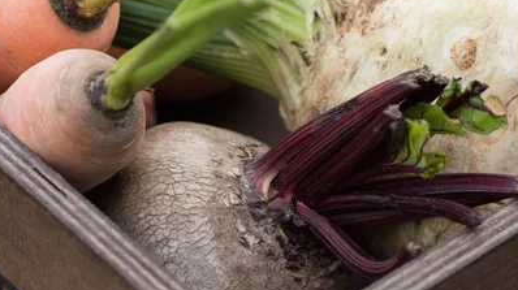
- the purple beet stem at (333,130) breadth (millimetres): 11
- the purple beet stem at (333,130) camera range (millimetres): 499
